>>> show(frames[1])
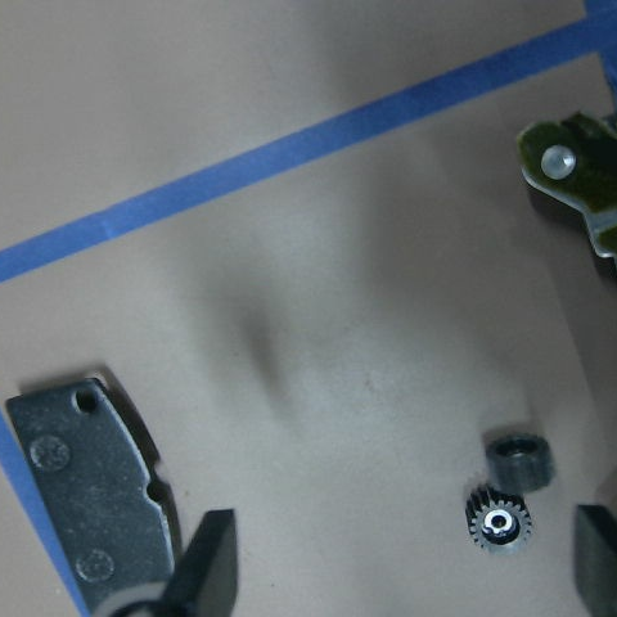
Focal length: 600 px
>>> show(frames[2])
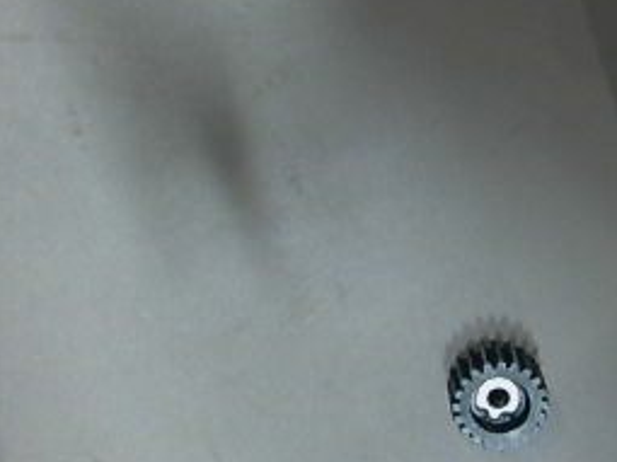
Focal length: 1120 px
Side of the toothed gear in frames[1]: right.
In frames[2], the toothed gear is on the right.
